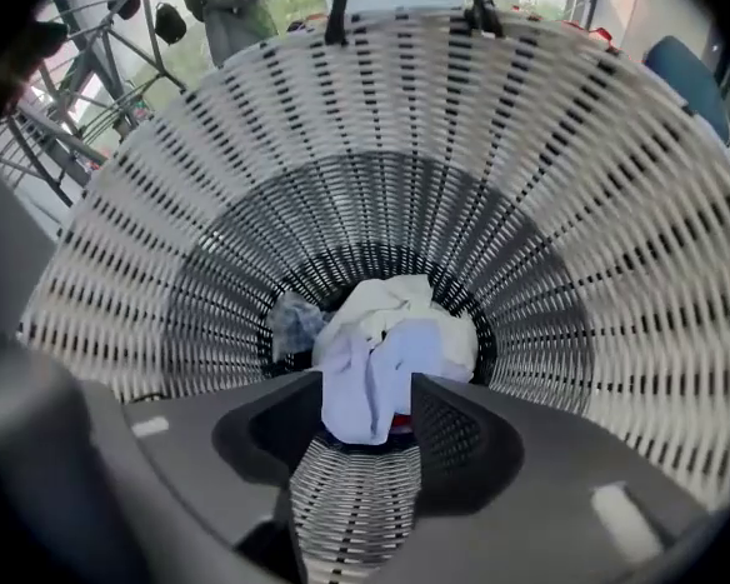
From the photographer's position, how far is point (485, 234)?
0.562 feet

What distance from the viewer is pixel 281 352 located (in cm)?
30.7

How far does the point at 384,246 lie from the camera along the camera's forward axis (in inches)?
12.01

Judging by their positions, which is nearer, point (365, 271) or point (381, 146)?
point (381, 146)

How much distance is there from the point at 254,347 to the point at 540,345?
1.211 ft

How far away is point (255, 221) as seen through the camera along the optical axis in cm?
21.8

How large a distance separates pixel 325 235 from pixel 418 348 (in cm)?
21.6

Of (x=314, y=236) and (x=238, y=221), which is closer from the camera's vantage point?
(x=238, y=221)

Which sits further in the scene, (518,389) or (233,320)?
(233,320)

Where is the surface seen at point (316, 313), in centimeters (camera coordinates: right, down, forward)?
(-8.6, 3.8, 33.1)

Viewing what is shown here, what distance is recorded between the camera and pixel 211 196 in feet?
0.54

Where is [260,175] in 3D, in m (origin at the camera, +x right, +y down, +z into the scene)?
(-0.123, -0.134, 0.182)

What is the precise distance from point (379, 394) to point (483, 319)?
0.551ft

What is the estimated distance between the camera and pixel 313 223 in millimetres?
265

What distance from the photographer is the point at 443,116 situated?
0.11 metres

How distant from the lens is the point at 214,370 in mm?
199

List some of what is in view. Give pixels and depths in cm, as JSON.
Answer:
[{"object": "clothes", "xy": [389, 347], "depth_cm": 23.3}]

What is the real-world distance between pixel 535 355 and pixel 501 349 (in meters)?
0.06
